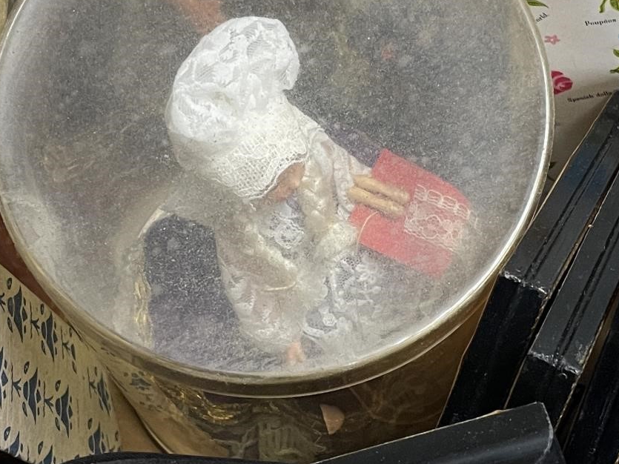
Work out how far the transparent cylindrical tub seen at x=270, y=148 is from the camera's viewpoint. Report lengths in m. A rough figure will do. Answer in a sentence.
Measured from the camera, the transparent cylindrical tub seen at x=270, y=148 is 0.42 meters away.
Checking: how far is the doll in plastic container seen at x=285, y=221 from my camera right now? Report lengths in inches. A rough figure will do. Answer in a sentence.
The camera is separated from the doll in plastic container seen at x=285, y=221 by 17 inches.
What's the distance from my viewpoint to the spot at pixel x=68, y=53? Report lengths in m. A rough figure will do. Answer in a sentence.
In this image, the depth of the spot at pixel x=68, y=53 is roughly 0.46 meters.
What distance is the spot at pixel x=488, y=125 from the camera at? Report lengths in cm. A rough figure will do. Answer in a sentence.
The distance from the camera to the spot at pixel x=488, y=125 is 44 centimeters.
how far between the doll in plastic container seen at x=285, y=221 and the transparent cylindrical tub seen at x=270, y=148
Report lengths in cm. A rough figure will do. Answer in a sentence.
The Euclidean distance from the doll in plastic container seen at x=285, y=221 to the transparent cylindrical tub seen at x=270, y=148 measures 2 centimeters.
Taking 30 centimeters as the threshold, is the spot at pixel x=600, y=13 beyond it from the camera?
Yes
